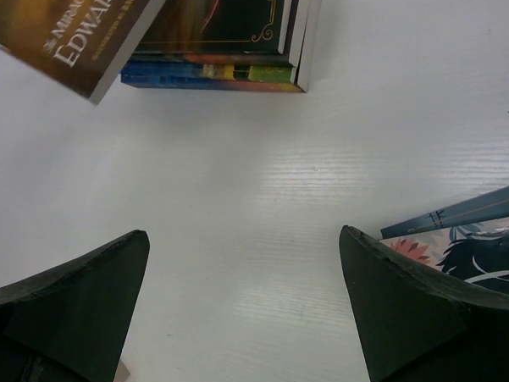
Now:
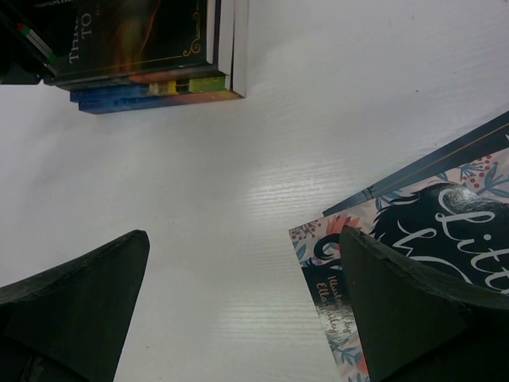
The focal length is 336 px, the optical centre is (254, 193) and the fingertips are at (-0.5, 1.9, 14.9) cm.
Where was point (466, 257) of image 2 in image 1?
out of view
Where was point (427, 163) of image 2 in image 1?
out of view
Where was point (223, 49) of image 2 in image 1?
[295, 39]
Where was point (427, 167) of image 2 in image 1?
out of view
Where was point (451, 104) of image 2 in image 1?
out of view
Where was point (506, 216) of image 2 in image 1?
out of view
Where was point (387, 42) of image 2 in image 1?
[481, 52]
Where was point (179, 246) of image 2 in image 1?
[214, 240]
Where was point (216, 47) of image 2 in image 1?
[289, 36]
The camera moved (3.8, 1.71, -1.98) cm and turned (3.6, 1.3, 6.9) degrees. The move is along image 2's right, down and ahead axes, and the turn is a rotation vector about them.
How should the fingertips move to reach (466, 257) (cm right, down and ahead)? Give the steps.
Same point in image 1: out of view, so can't triangulate
Depth by eye ~ 20.7 cm
Right of the camera ~ 13.2 cm
Down from the camera ~ 4.0 cm
Offset = (right, down, depth) - fingertips = (13.2, 4.0, 20.7) - (-0.5, 1.9, 14.9) = (13.7, 2.1, 5.8) cm
Is that point where the fingertips would close? no
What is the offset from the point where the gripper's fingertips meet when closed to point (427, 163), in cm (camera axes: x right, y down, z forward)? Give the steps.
Same point in image 1: out of view, so can't triangulate
Depth by eye ~ 23.8 cm
Right of the camera = (x - centre x) * depth / focal length = (427 - 254) * 23.8 / 336 = 12.3 cm
Down from the camera = (y - centre y) * depth / focal length = (163 - 193) * 23.8 / 336 = -2.1 cm
Offset = (right, down, depth) - fingertips = (12.3, -2.1, 23.8) - (-0.5, 1.9, 14.9) = (12.8, -4.0, 8.9) cm
Is that point where the fingertips would close? no
